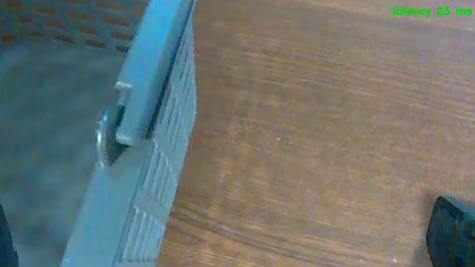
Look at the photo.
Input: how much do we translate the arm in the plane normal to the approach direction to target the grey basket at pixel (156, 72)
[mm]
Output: left 23, then up 4
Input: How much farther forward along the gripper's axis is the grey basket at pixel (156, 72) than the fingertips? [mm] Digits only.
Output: 69
